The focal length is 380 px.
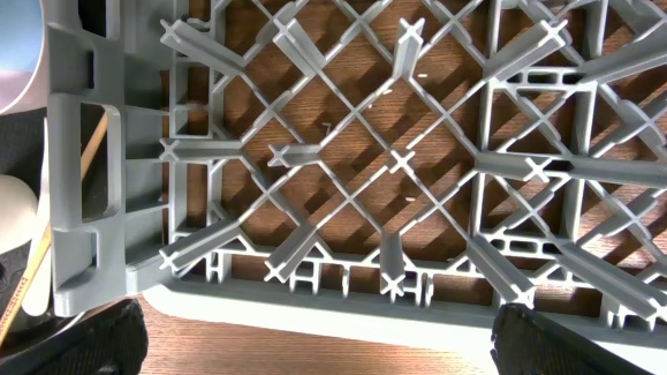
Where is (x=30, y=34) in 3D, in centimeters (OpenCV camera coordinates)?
(-18.4, -9.3, 21.8)

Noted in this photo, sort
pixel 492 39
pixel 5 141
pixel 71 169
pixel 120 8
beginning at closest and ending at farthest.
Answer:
pixel 71 169
pixel 120 8
pixel 492 39
pixel 5 141

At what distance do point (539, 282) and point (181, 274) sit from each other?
0.233 metres

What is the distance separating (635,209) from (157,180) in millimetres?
295

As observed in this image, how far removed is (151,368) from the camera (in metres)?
0.295

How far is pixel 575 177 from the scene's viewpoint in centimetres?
21.3

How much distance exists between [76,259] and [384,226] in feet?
0.591

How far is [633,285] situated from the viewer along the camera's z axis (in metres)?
0.165

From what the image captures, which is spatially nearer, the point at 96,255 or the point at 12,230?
the point at 96,255

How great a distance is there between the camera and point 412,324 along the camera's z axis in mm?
228

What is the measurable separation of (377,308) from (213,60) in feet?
0.586

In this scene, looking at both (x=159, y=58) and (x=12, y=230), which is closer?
(x=159, y=58)

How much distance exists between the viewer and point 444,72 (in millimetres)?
238

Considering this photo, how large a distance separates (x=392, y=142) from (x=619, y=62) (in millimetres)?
122

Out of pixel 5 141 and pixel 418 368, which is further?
pixel 5 141

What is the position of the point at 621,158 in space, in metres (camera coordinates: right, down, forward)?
(0.173, -0.017, 0.228)

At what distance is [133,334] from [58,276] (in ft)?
0.418

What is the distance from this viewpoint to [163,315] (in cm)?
28.8

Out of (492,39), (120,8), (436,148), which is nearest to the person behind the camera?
(120,8)

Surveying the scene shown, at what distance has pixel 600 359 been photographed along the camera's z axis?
6.6 centimetres

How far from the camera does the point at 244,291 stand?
0.826ft

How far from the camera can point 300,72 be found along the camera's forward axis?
25.1cm

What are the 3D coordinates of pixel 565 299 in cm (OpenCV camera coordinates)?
(14.8, 7.1, 24.2)
